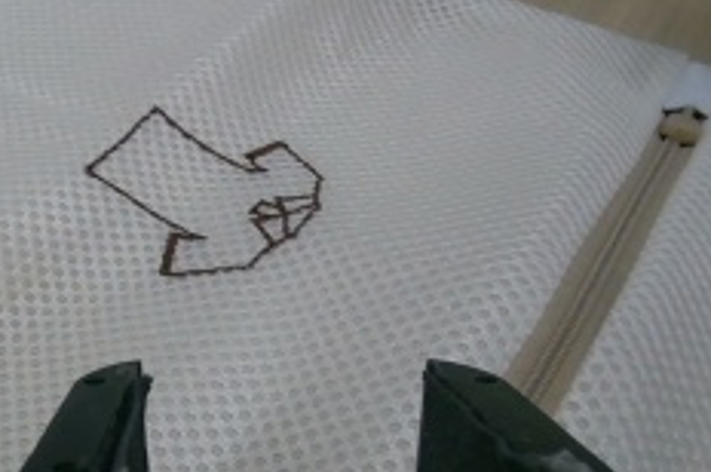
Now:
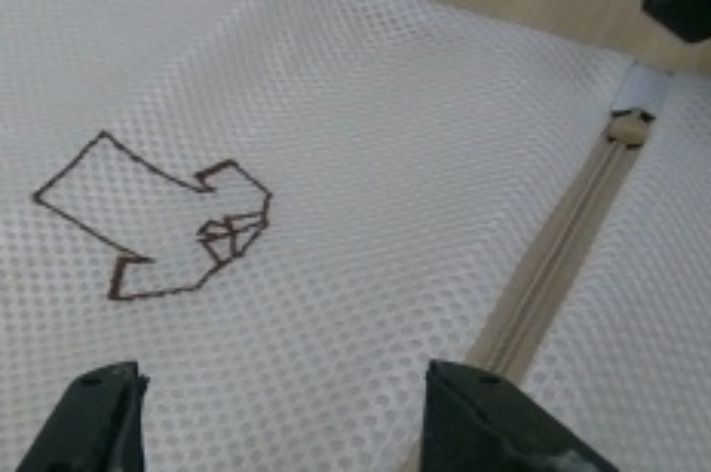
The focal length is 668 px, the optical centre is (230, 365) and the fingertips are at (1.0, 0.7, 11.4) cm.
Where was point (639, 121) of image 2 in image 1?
[692, 120]
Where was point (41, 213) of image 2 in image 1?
[93, 185]
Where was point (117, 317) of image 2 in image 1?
[169, 292]
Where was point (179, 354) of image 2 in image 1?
[232, 331]
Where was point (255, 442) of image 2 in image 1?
[307, 423]
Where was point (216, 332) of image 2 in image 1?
[268, 311]
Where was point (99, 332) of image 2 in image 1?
[151, 306]
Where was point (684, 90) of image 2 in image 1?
out of view
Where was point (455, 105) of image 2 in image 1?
[507, 96]
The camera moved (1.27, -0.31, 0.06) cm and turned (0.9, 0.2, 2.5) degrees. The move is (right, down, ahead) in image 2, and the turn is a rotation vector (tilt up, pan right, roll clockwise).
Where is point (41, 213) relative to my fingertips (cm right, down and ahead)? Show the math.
Match in image 1: (93, 185)
Lens distortion: small
Without the rotation = (93, 185) rotated by (-0.9, -0.2, -2.5) degrees = (84, 202)
Shift in x = 84 - 41 = 43 px
Pixels from centre = 84 - 230 = -146 px
Depth = (focal length · move right - pixels from centre · move ahead) / shift = (668 · 1.27 - (-146) · 0.06) / 43 = (848.36 - (-8.76)) / 43 = 857.12 / 43 = 19.9 cm
Right of the camera = (x - centre x) · depth / focal length = (41 - 230) · 19.9 / 668 = -5.6 cm
Down from the camera = (y - centre y) · depth / focal length = (213 - 365) · 19.9 / 668 = -4.5 cm
Offset = (right, down, depth) - fingertips = (-5.6, -4.5, 19.9) - (1.0, 0.7, 11.4) = (-6.6, -5.2, 8.5) cm
Would the fingertips close on that exact spot? no
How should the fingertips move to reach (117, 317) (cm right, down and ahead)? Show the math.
Match in image 1: (169, 292)
Lens distortion: small
Without the rotation = (169, 292) rotated by (-0.9, -0.2, -2.5) degrees = (164, 305)
Shift in x = 164 - 117 = 47 px
Pixels from centre = 164 - 230 = -66 px
Depth = (focal length · move right - pixels from centre · move ahead) / shift = (668 · 1.27 - (-66) · 0.06) / 47 = (848.36 - (-3.96)) / 47 = 852.32 / 47 = 18.1 cm
Right of the camera = (x - centre x) · depth / focal length = (117 - 230) · 18.1 / 668 = -3.1 cm
Down from the camera = (y - centre y) · depth / focal length = (317 - 365) · 18.1 / 668 = -1.3 cm
Offset = (right, down, depth) - fingertips = (-3.1, -1.3, 18.1) - (1.0, 0.7, 11.4) = (-4.1, -2.0, 6.7) cm
Would the fingertips close on that exact spot? no
